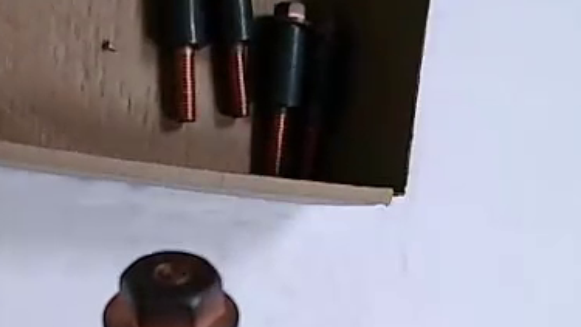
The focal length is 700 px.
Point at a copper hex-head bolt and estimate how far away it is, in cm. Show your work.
Pixel: (182, 33)
Edges: (158, 27), (206, 27)
Span in pixels = 206 - 158 = 48 px
Physical span ≈ 2.0 cm
Depth = focal length · physical span / span in pixels = 700 · 2.0 / 48 = 29.2 cm
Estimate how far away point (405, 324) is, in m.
0.354
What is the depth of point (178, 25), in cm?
28.8
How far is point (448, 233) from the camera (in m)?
0.362
